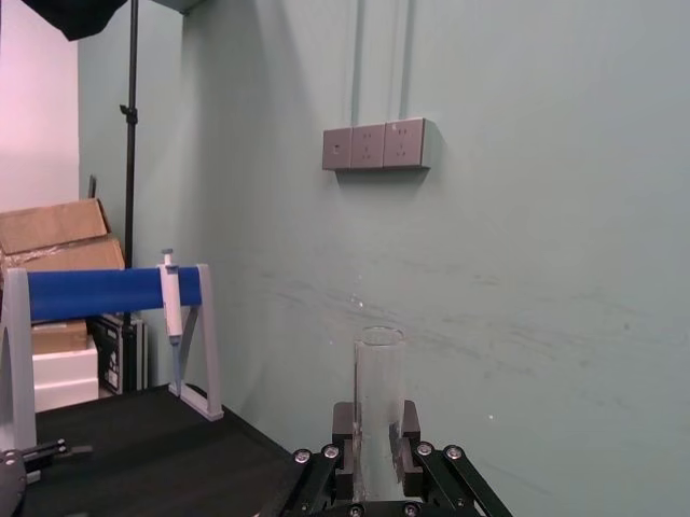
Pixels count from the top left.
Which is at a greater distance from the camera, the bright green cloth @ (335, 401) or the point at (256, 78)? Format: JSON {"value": null}
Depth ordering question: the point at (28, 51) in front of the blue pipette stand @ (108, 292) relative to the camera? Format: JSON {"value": false}
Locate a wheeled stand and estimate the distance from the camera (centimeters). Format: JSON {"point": null, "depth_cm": null}
